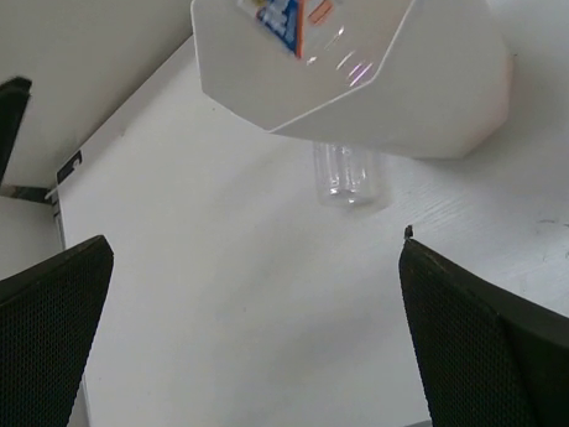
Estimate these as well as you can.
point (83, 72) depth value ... 0.870 m
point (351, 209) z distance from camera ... 0.622 m
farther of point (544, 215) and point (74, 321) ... point (544, 215)
